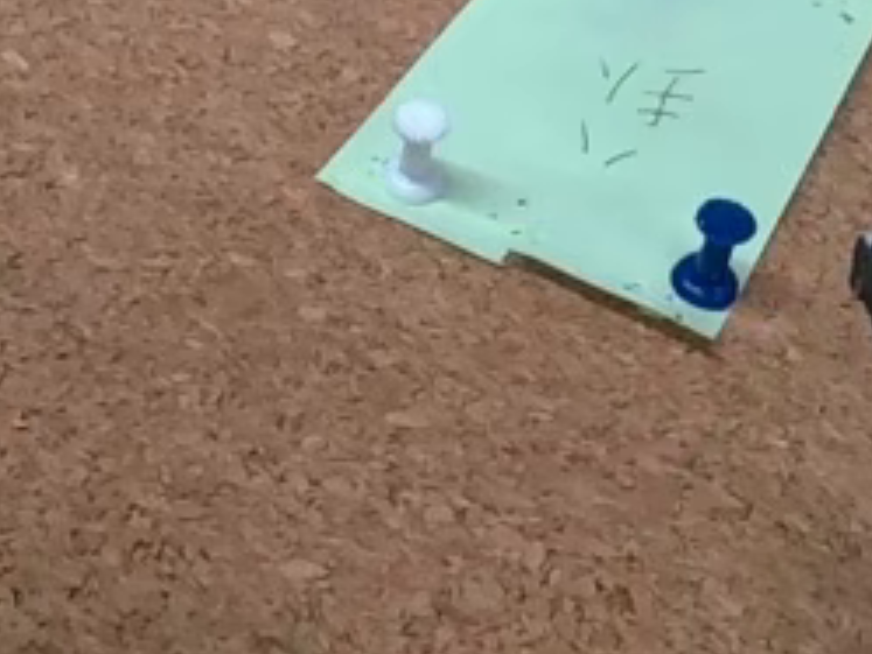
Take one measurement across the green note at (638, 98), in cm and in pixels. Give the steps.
Real size ≈ 5.1 cm
Edge pixels: (455, 18), (808, 173)
Size in pixels = sqrt((808 - 455)^2 + (173 - 18)^2) = 386 px
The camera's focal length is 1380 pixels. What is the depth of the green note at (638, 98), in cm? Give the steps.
Depth = focal length * real size / size in pixels = 1380 * 5.1 / 386 = 18.2 cm
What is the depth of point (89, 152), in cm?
17.3
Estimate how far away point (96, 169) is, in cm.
17.1
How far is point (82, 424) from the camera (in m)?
0.15
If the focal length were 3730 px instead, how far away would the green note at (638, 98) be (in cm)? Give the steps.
Depth = focal length * real size / size in pixels = 3730 * 5.1 / 386 = 49.3 cm
